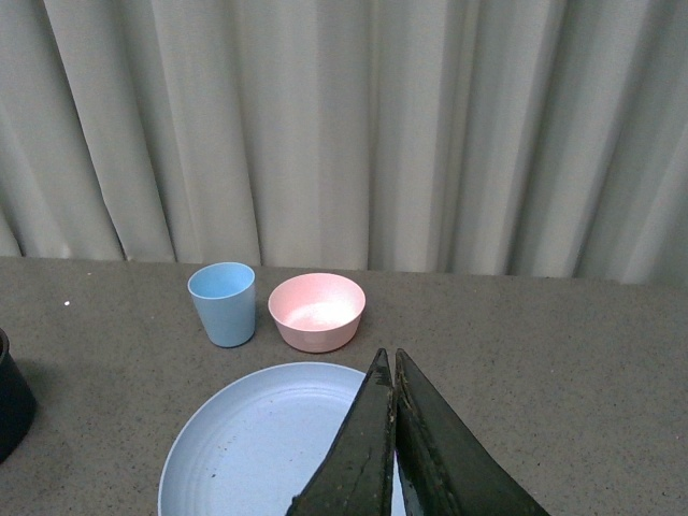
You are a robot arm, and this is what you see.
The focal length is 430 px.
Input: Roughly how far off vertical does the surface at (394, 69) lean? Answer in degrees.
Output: 1 degree
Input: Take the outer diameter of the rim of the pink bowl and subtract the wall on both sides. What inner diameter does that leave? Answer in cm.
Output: 12.0 cm
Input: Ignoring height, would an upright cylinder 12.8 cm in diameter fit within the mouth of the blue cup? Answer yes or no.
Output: no
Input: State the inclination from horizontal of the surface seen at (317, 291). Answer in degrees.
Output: 60 degrees
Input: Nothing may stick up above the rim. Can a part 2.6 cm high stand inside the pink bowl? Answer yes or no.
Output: yes
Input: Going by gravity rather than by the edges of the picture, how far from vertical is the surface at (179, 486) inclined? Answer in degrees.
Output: 46 degrees
